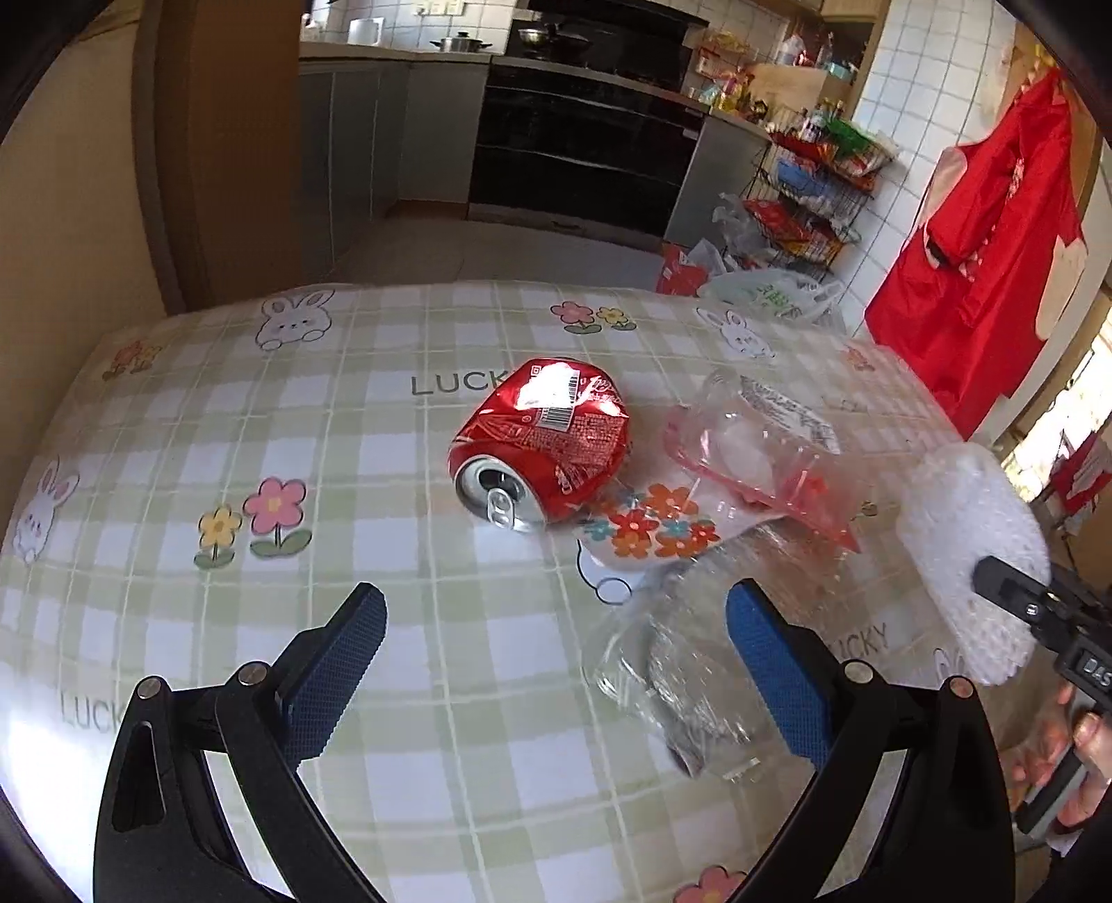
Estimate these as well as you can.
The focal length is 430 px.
The estimated width of the crushed red can is 4.2 inches.
Along the camera's viewing axis, the crushed red can is 8.4 inches out.
